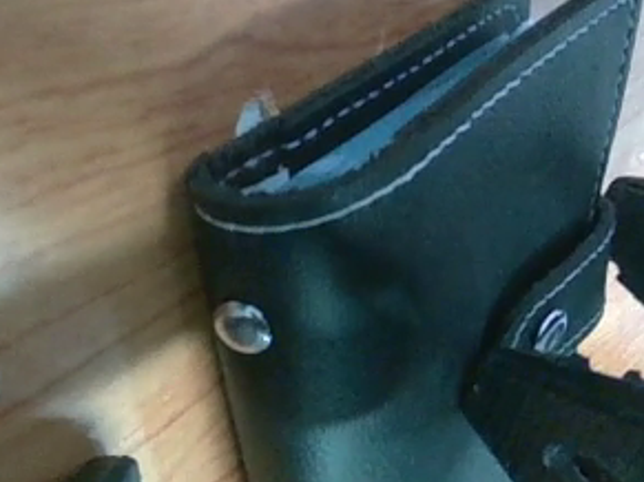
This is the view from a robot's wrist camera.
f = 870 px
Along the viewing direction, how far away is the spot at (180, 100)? 8.7 centimetres
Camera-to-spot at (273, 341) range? 9.3 centimetres
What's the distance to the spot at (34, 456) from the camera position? 8.7 centimetres
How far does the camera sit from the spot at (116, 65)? 7.9 centimetres
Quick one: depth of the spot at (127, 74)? 8.0 centimetres
